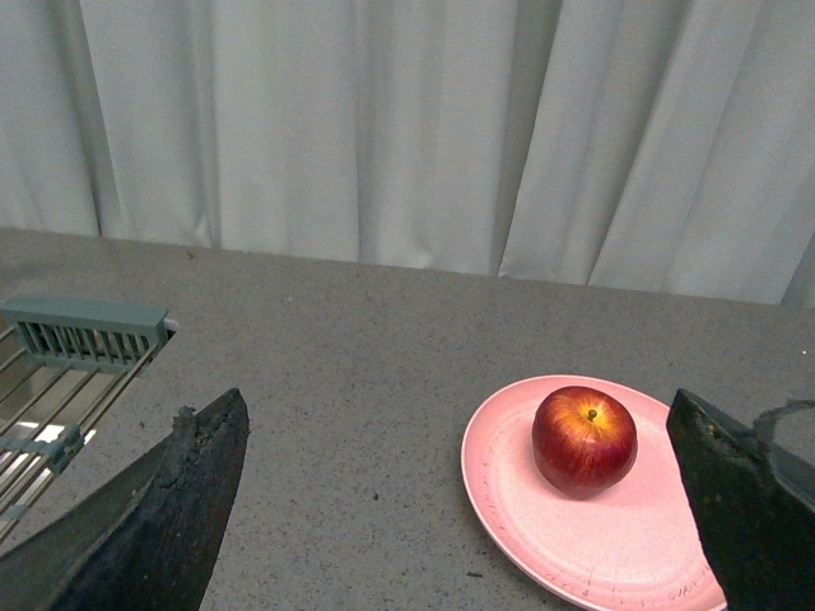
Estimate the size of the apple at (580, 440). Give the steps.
Actual size ~ 8.3 cm
Opposite edges: (545, 477), (619, 402)
Size in the image = sqrt((619 - 545)**2 + (477 - 402)**2) = 105 px
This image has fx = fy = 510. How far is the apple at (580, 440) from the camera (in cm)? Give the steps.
Distance = focal length * actual size / size in the image = 510 * 8.3 / 105 = 40.3 cm
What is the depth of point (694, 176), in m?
0.610
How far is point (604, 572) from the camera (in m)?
0.362
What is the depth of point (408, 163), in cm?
65.5
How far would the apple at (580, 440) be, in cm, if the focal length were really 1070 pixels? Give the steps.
Distance = focal length * actual size / size in the image = 1070 * 8.3 / 105 = 84.6 cm
